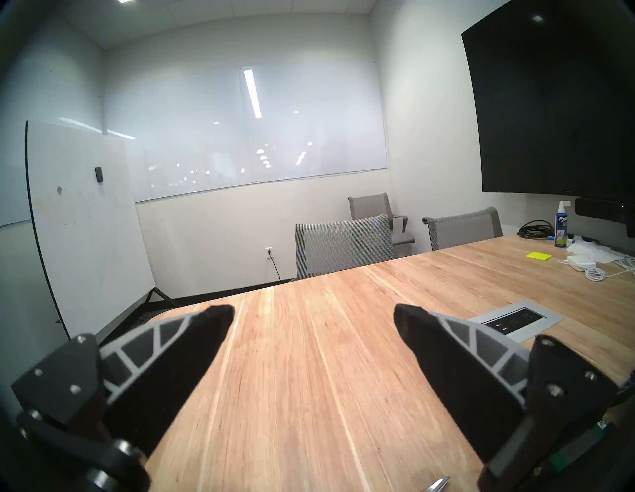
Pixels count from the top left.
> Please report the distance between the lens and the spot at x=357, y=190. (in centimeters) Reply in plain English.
In camera coordinates, the spot at x=357, y=190 has a depth of 264.0 centimeters.
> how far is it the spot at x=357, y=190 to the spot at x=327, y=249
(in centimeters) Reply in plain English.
The estimated distance from the spot at x=327, y=249 to the spot at x=357, y=190 is 167.8 centimeters.
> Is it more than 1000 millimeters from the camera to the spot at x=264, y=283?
yep
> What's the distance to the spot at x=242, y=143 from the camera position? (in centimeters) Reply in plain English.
In camera coordinates, the spot at x=242, y=143 has a depth of 236.9 centimeters.
